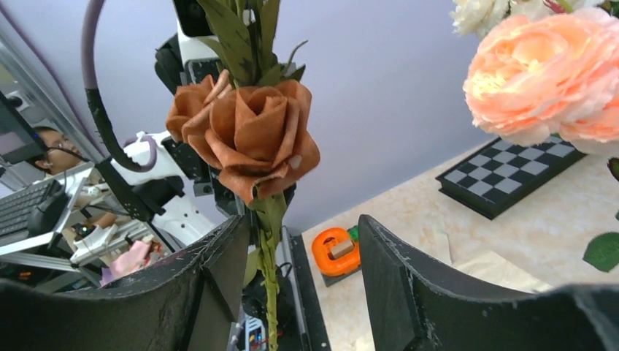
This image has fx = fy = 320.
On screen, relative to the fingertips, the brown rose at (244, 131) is higher.
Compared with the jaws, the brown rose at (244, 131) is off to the left.
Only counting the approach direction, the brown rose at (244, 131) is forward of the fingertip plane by 1.0 cm.
